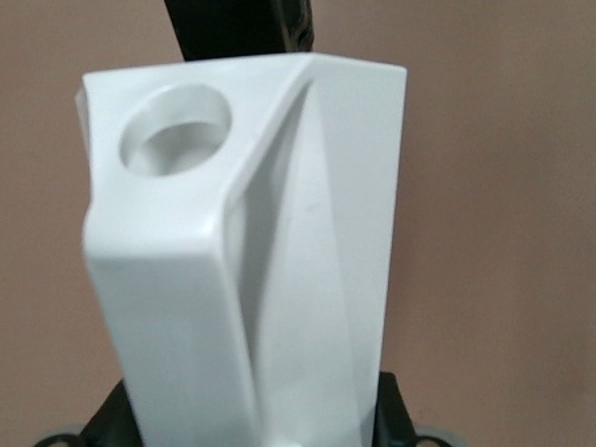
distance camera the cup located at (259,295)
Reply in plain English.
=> The range from the camera to the cup located at (259,295) is 4.0 inches.
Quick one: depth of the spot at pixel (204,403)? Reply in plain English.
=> The distance from the camera to the spot at pixel (204,403) is 3.8 inches.
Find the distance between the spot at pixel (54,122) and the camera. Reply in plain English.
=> From the look of it, the spot at pixel (54,122) is 21.8 inches from the camera.
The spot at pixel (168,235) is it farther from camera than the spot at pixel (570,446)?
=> nope
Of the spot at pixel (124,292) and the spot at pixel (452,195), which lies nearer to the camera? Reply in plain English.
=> Of the two, the spot at pixel (124,292) and the spot at pixel (452,195), the one nearest the camera is the spot at pixel (124,292).
